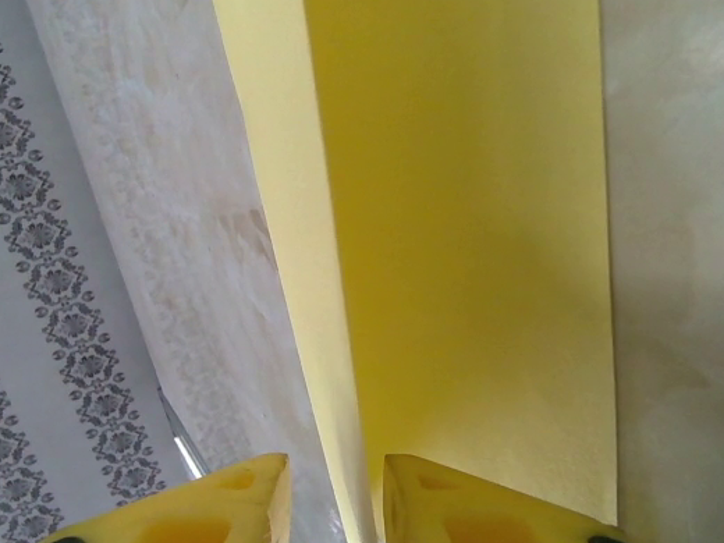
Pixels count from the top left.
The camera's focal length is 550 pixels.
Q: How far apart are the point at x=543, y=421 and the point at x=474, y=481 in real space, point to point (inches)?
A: 0.6 in.
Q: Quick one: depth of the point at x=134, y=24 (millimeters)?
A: 218 mm.
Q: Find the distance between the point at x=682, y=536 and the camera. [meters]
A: 0.074 m.
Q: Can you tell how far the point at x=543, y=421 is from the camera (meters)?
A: 0.087 m.
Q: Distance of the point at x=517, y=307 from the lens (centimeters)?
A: 8.3 cm.
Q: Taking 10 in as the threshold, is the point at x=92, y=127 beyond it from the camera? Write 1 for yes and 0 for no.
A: 1
